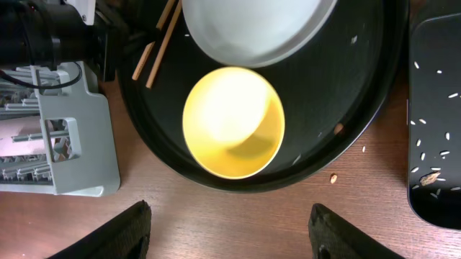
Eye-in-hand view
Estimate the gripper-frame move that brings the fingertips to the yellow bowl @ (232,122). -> 0.3 cm to the right; 4.0 cm down; 19.0 cm forward
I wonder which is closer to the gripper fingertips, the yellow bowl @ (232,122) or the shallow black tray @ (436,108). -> the yellow bowl
